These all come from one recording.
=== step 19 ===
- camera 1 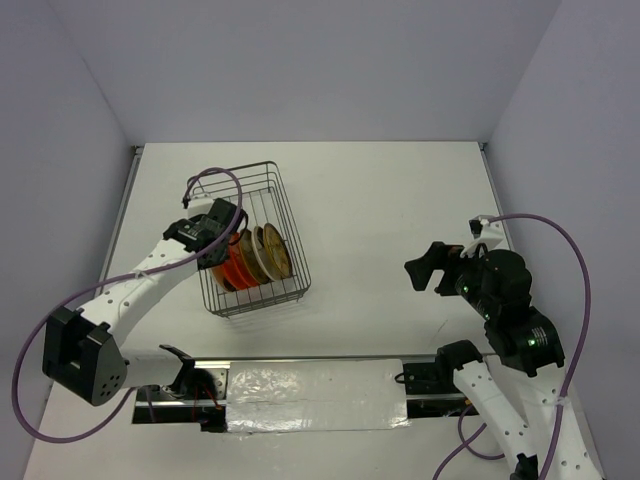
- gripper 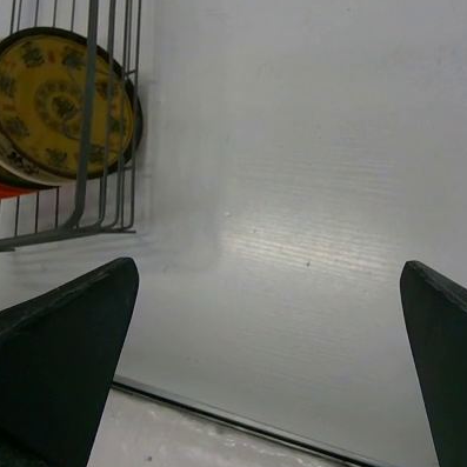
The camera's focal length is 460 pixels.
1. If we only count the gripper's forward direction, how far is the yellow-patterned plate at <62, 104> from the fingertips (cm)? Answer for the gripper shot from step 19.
28.3
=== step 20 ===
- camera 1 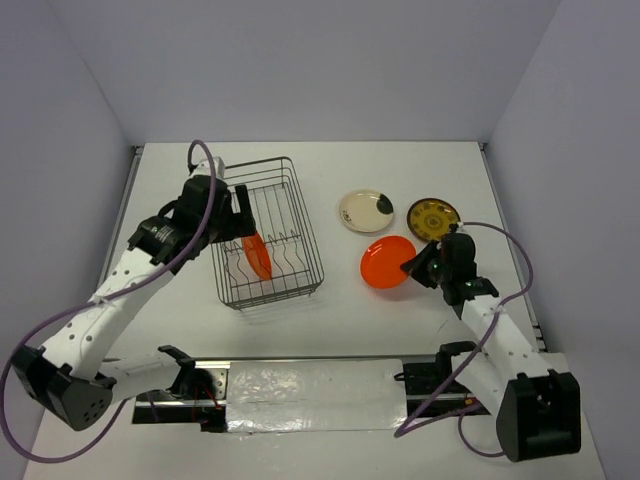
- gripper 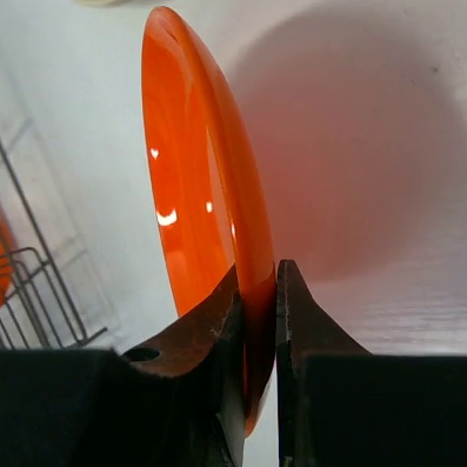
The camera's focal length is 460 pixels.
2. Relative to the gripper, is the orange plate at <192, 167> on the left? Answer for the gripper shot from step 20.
yes
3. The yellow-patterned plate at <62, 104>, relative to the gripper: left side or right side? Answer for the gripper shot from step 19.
left
